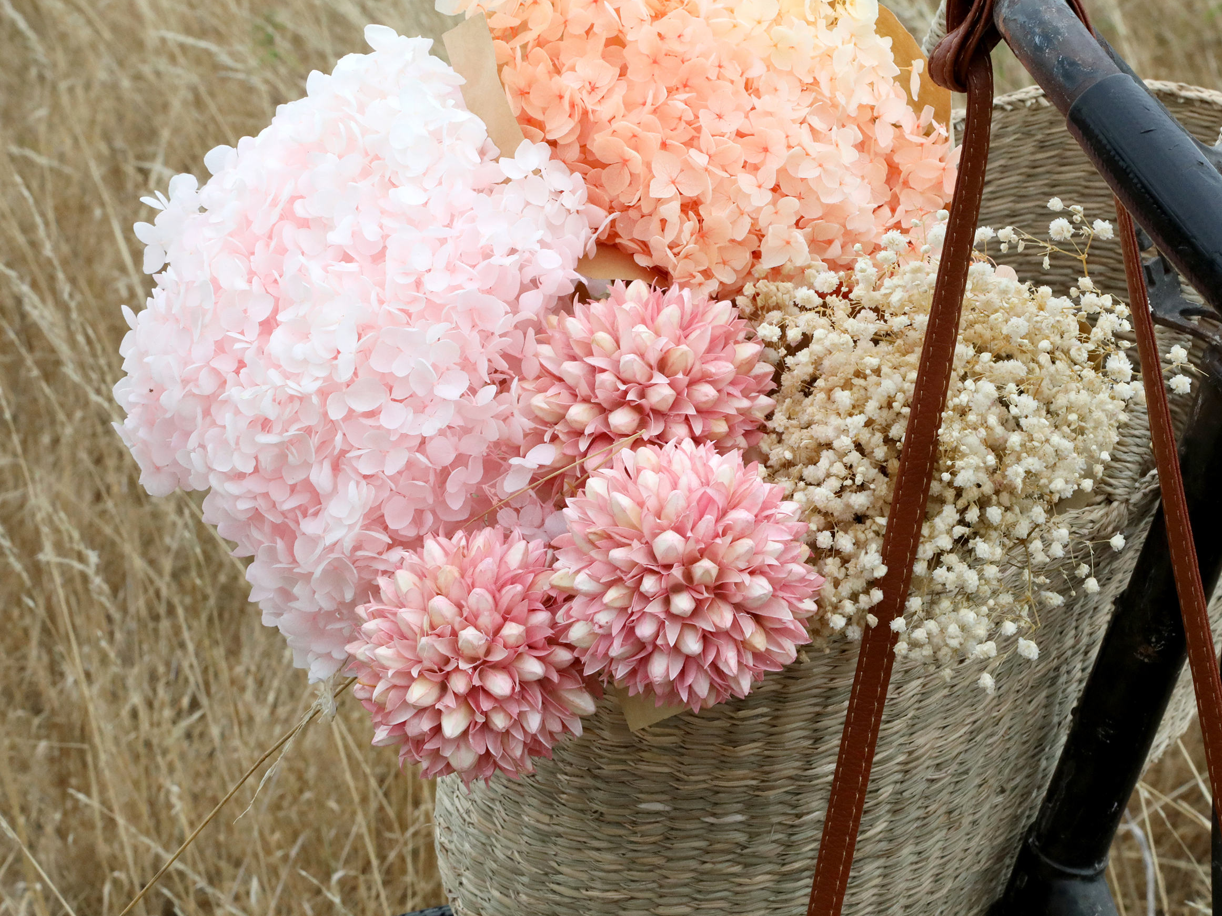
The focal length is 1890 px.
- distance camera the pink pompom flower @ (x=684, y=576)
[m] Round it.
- 0.69m
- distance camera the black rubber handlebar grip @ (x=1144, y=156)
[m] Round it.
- 0.63m
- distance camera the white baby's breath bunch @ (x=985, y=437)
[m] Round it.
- 0.77m
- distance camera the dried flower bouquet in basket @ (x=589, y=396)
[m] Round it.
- 0.74m
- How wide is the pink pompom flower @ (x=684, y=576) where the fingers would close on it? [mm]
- 99mm
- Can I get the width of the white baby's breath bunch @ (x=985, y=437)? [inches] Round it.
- 6in
